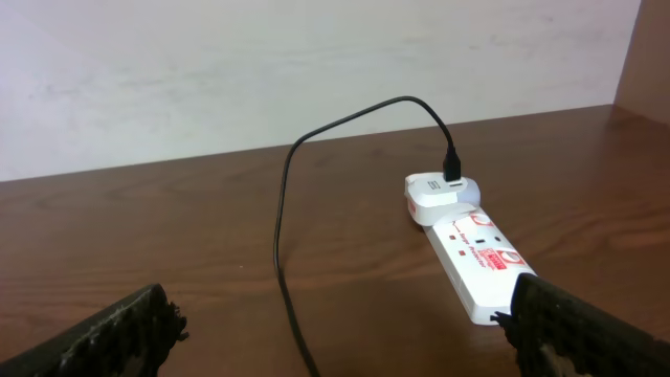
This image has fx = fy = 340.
If you stretched a string from point column 280, row 146 straight to the white adapter at column 438, row 196, how long would it be? Round it. Use a full sentence.
=> The vector from point column 280, row 146 to the white adapter at column 438, row 196 has a length of 36 cm.
If you stretched a string from point column 592, row 100 straight to point column 215, row 23, how long would it be? Round it. Use a full sentence.
=> The vector from point column 592, row 100 to point column 215, row 23 has a length of 69 cm.
If you stretched a string from point column 156, row 51 straight to point column 165, row 227, how long would it be? Round it. Use a full sentence.
=> The vector from point column 156, row 51 to point column 165, row 227 has a length of 28 cm.
If you stretched a string from point column 229, row 184 straight to point column 355, row 268, how long would it be? Round it. Use a full sentence.
=> The vector from point column 229, row 184 to point column 355, row 268 has a length of 27 cm.
How much farther from the camera is point column 229, row 184 than the white adapter at column 438, row 196? Round it. Use a full sentence.
=> From the camera, point column 229, row 184 is more distant than the white adapter at column 438, row 196 by 18 cm.
Is point column 215, row 23 at less than 30 cm from the camera? Yes or no?
=> no
Which one is less deep in the scene, point column 165, row 227 or point column 355, row 268? Use a full sentence.
=> Measured from the camera, the closer of point column 165, row 227 and point column 355, row 268 is point column 355, row 268.
